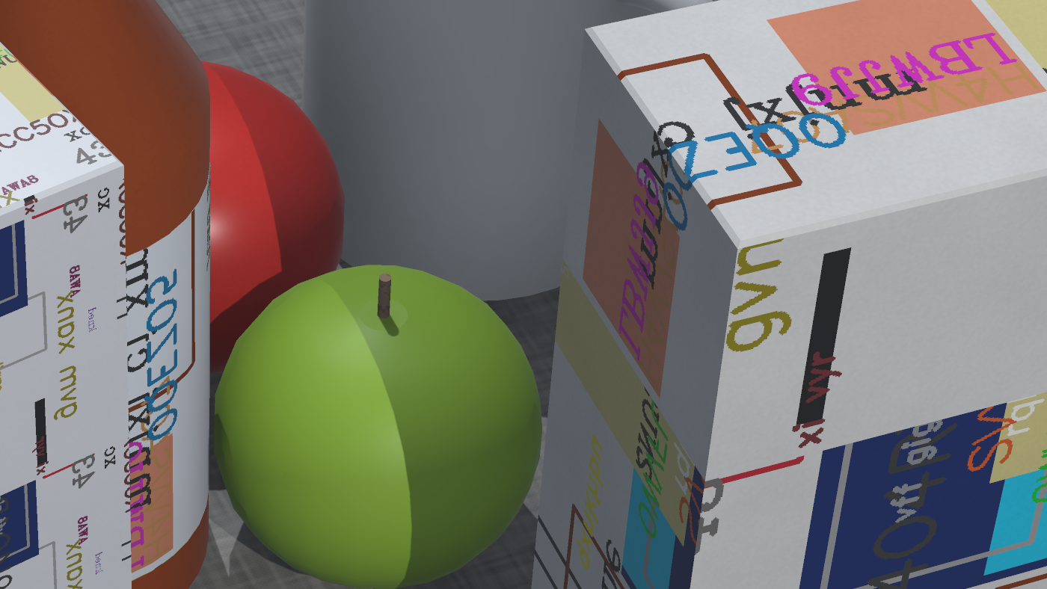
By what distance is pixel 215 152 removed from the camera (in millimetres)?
735

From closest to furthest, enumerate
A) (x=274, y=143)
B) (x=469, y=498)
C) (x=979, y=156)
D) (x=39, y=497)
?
(x=979, y=156), (x=39, y=497), (x=469, y=498), (x=274, y=143)

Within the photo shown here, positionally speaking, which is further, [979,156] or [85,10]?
[85,10]

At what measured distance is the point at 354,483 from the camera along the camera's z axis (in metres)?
0.688

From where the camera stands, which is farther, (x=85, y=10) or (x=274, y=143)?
(x=274, y=143)

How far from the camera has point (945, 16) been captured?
553mm

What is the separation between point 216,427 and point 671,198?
0.208 metres

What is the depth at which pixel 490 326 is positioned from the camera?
71.0cm

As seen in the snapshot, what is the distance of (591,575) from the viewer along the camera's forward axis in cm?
60.0

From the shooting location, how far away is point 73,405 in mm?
594

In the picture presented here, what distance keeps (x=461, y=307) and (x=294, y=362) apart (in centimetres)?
3.8

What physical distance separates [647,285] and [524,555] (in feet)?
0.674

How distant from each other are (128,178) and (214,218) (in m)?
0.096

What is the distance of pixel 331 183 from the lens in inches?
29.74

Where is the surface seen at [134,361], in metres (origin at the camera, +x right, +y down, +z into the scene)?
(-0.076, 0.013, 0.667)

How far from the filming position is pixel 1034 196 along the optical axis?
52.7 cm

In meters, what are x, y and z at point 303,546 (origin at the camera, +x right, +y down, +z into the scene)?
(-0.045, 0.052, 0.701)

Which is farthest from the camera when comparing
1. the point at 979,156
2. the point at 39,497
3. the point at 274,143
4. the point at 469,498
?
the point at 274,143

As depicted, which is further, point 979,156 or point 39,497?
point 39,497

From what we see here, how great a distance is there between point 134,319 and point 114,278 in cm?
7.8

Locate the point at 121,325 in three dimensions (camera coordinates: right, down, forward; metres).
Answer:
(-0.070, 0.005, 0.590)

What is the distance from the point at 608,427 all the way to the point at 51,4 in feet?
0.442

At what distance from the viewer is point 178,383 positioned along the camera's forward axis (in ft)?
2.239
